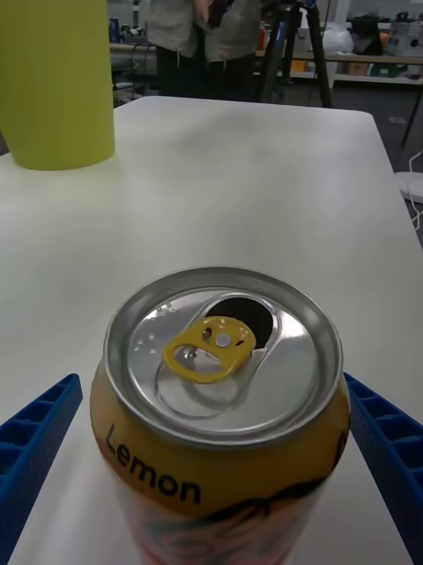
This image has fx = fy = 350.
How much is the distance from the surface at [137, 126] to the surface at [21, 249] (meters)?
0.474 meters
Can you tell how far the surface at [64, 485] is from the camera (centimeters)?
17.1 centimeters
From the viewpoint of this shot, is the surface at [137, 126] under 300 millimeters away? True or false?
False
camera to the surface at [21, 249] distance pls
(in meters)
0.341 meters
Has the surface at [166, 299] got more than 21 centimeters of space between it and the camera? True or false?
False
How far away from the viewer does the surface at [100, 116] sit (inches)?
20.1 inches
